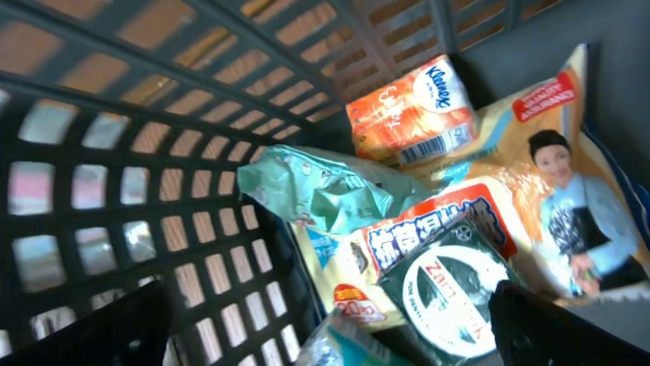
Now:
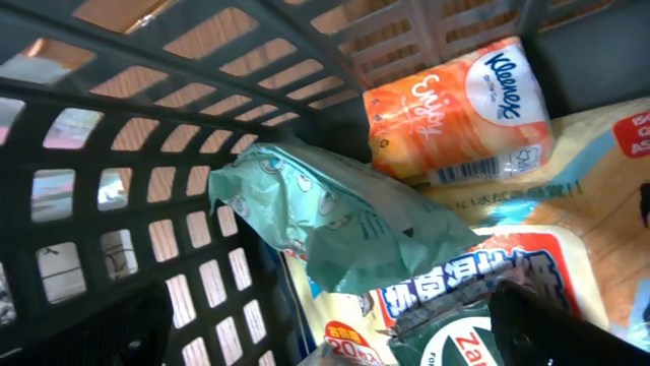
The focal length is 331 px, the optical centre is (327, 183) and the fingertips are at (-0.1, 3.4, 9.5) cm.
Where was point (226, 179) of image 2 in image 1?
[250, 173]
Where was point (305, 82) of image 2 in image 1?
[302, 99]
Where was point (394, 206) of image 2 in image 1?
[368, 171]
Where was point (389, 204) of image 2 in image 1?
[364, 170]
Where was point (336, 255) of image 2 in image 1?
[329, 203]
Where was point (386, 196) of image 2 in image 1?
[363, 166]
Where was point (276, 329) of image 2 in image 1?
[295, 307]
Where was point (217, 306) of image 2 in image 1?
[246, 282]
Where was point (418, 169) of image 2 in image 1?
[388, 152]
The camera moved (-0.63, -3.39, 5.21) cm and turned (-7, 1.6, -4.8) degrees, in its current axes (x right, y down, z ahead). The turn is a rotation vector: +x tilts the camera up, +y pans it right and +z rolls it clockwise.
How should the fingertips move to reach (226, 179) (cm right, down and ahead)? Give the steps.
Match in image 1: (250, 173)
Lens distortion: small
Without the rotation = (250, 173) rotated by (7, -1.6, 4.8) degrees = (242, 125)
Disparity in y = 125 - 179 = -54 px
Pixels from centre = 125 - 183 = -58 px
Depth = (focal length · move down - pixels from centre · move ahead) / disparity = (331 · (-3.39) - (-58) · 5.21) / (-54) = (-1122.09 - (-302.18)) / (-54) = -819.91 / (-54) = 15.2 cm
Right of the camera = (x - centre x) · depth / focal length = (226 - 327) · 15.2 / 331 = -4.6 cm
Down from the camera = (y - centre y) · depth / focal length = (179 - 183) · 15.2 / 331 = -0.2 cm
Offset = (right, down, depth) - fingertips = (-4.6, -0.2, 15.2) - (-0.1, 3.4, 9.5) = (-4.5, -3.6, 5.7) cm
Between the fingers? no
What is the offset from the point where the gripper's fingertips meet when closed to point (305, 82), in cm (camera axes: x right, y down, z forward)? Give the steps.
Match in image 1: (302, 99)
Lens distortion: small
Without the rotation = (302, 99) rotated by (7, -1.6, 4.8) degrees = (301, 52)
Disparity in y = 52 - 82 = -30 px
Pixels from centre = 52 - 183 = -131 px
Depth = (focal length · move down - pixels from centre · move ahead) / disparity = (331 · (-3.39) - (-131) · 5.21) / (-30) = (-1122.09 - (-682.51)) / (-30) = -439.58 / (-30) = 14.7 cm
Right of the camera = (x - centre x) · depth / focal length = (305 - 327) · 14.7 / 331 = -1.0 cm
Down from the camera = (y - centre y) · depth / focal length = (82 - 183) · 14.7 / 331 = -4.5 cm
Offset = (right, down, depth) - fingertips = (-1.0, -4.5, 14.7) - (-0.1, 3.4, 9.5) = (-0.9, -7.9, 5.2) cm
Between the fingers? no
